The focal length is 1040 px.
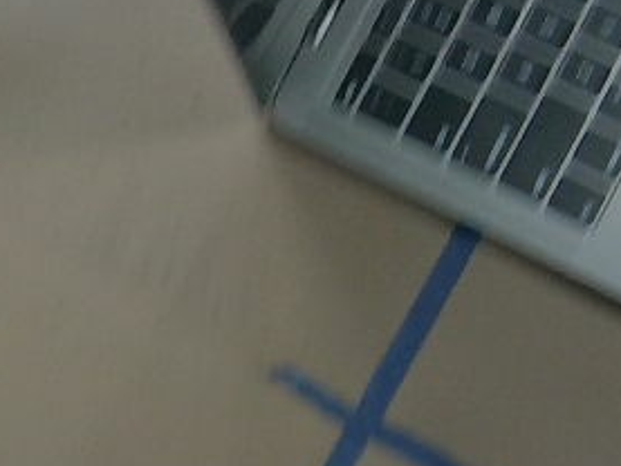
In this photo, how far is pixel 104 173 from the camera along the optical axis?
38.2 centimetres

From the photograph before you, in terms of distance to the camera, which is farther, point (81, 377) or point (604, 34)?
point (604, 34)

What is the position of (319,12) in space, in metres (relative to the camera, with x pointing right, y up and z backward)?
(0.003, 0.082, -0.393)

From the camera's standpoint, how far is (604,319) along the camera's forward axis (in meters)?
0.38

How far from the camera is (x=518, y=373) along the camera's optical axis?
0.38 metres

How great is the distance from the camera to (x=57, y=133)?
0.38m

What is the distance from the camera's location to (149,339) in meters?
0.37

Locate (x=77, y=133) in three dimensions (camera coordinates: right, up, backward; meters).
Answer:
(-0.087, 0.037, -0.383)

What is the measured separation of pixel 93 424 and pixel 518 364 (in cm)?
15.4

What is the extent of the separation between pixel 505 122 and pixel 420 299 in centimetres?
7.1

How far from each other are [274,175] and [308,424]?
0.299 ft

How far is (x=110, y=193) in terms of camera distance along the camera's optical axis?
1.249 ft

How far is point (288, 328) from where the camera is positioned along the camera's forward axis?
37.7 cm

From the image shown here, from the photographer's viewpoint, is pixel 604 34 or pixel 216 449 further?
pixel 604 34

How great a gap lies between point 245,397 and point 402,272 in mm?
72

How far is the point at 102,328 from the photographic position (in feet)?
1.22

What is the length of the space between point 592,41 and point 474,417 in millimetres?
143

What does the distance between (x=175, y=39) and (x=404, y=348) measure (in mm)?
142

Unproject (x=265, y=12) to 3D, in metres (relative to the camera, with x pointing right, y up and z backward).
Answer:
(-0.017, 0.082, -0.392)

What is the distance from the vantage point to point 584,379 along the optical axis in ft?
1.25
